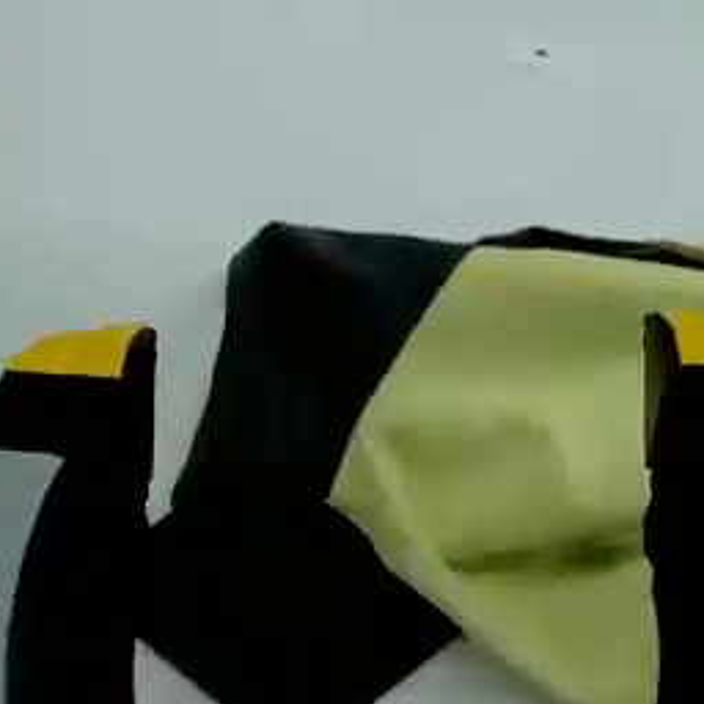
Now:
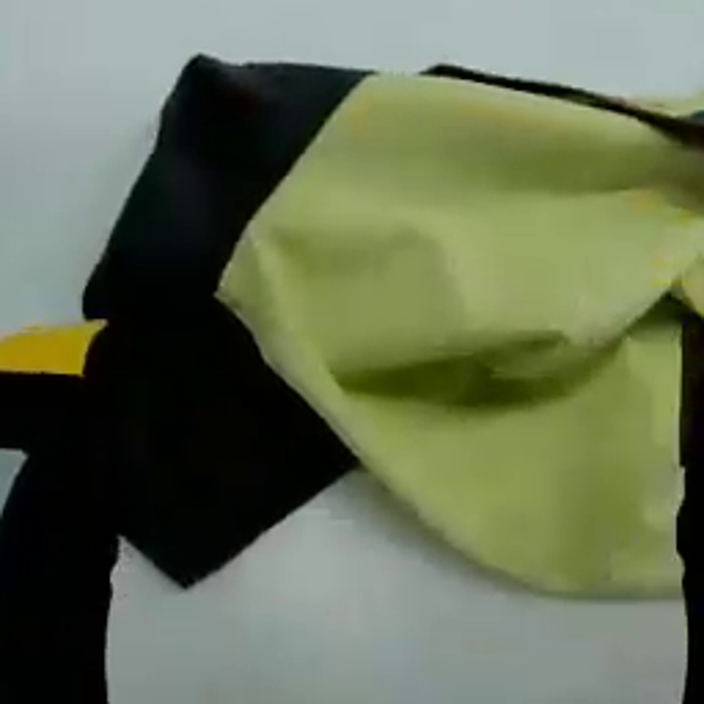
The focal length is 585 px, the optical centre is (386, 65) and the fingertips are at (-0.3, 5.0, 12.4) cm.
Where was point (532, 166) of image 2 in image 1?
[625, 332]
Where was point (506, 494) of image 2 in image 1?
[607, 646]
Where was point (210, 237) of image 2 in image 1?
[316, 442]
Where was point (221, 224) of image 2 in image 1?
[326, 426]
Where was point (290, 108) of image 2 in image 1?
[383, 290]
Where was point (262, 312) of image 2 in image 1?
[378, 516]
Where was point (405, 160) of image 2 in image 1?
[506, 340]
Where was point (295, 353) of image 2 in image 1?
[413, 552]
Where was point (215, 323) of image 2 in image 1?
[325, 522]
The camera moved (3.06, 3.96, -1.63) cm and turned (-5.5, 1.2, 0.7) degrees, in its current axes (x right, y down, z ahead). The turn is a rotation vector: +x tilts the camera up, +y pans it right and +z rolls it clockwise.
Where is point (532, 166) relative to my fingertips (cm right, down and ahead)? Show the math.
In image 1: (625, 332)
Lens distortion: too large to triangulate
Depth by eye: about 20.7 cm
Right of the camera: about 5.3 cm
Down from the camera: about 3.7 cm
From the fingertips = (right, down, depth) - fingertips = (5.3, 3.7, 20.7) - (-0.3, 5.0, 12.4) = (5.6, -1.3, 8.3) cm
Is that point where the fingertips would close? no
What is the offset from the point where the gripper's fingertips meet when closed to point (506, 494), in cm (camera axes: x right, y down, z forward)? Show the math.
In image 1: (607, 646)
Lens distortion: too large to triangulate
Depth by eye: about 13.3 cm
Right of the camera: about 3.5 cm
Down from the camera: about 12.4 cm
From the fingertips = (right, down, depth) - fingertips = (3.5, 12.4, 13.3) - (-0.3, 5.0, 12.4) = (3.8, 7.4, 0.9) cm
Is that point where the fingertips would close? no
